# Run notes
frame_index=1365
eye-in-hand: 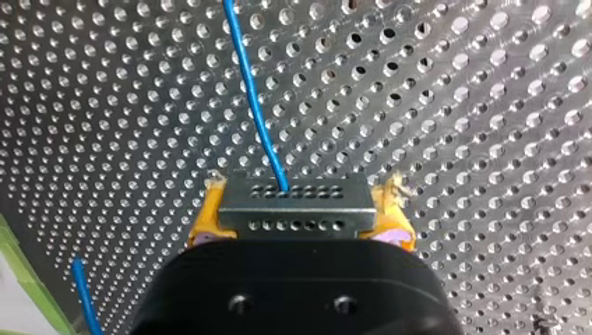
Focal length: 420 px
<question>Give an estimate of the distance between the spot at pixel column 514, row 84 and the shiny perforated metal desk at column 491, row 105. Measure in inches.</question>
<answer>0.7 inches</answer>
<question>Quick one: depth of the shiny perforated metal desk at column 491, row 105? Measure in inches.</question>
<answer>9.9 inches</answer>
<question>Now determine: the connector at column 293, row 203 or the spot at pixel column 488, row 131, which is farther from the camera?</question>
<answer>The spot at pixel column 488, row 131</answer>
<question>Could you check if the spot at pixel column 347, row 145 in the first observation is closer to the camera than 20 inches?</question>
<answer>Yes</answer>
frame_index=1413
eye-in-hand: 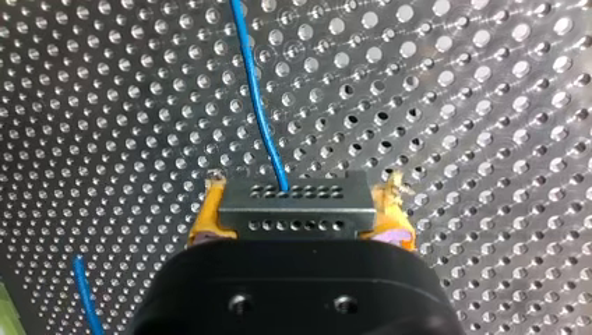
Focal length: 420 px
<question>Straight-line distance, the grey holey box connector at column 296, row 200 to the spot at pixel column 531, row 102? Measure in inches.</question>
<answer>7.5 inches</answer>
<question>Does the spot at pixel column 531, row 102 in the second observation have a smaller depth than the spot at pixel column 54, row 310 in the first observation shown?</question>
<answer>Yes</answer>
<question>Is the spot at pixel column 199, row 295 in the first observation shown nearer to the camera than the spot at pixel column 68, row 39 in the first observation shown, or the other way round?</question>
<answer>The spot at pixel column 199, row 295 in the first observation shown</answer>
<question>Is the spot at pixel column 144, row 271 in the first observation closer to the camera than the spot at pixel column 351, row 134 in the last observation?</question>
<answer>No</answer>
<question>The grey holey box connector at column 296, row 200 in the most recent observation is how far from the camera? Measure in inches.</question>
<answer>4.6 inches</answer>
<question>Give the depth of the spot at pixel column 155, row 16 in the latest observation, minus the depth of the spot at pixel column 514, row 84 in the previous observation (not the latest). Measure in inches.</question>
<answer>1.7 inches</answer>
